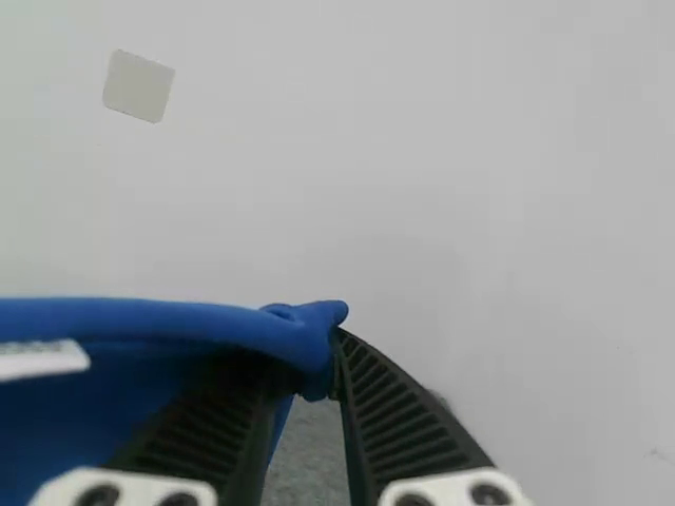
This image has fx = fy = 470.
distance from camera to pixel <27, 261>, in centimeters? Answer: 50.6 cm from the camera.
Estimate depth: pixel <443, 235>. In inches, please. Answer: The camera is 26.7 in from pixel <443, 235>.
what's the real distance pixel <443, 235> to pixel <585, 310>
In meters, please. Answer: About 0.205 m apart.
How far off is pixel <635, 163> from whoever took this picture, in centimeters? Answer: Close to 53.7 cm.
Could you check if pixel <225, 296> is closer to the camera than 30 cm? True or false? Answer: false
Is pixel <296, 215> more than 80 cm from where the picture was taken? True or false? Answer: false
